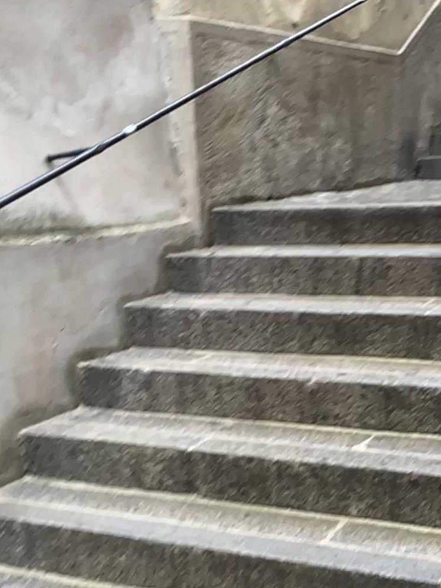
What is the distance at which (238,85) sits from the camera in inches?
168

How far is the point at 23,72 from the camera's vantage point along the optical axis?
3.35m

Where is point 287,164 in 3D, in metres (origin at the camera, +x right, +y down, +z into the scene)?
(0.33, -0.64, 4.69)

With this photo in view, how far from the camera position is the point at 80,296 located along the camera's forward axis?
343 cm

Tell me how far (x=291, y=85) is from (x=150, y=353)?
1944mm

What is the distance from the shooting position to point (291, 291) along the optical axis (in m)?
3.53

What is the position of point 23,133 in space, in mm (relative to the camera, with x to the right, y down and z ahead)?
(-671, -545, 3313)

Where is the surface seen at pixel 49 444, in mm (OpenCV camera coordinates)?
(-551, 490, 3044)

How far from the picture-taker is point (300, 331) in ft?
10.9

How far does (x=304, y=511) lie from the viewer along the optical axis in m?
2.59

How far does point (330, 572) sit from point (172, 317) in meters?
1.46

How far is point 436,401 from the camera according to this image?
2.83 m

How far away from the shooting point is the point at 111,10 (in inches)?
148

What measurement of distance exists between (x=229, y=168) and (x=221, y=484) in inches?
73.8

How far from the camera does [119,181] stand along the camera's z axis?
370 cm
